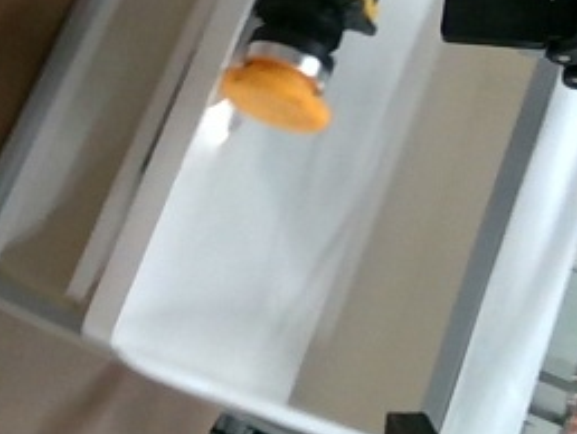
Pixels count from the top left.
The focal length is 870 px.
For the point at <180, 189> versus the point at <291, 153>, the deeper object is the point at <291, 153>.
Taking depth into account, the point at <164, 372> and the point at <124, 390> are 46.3 centimeters apart.
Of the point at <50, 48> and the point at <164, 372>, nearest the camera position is the point at <164, 372>.
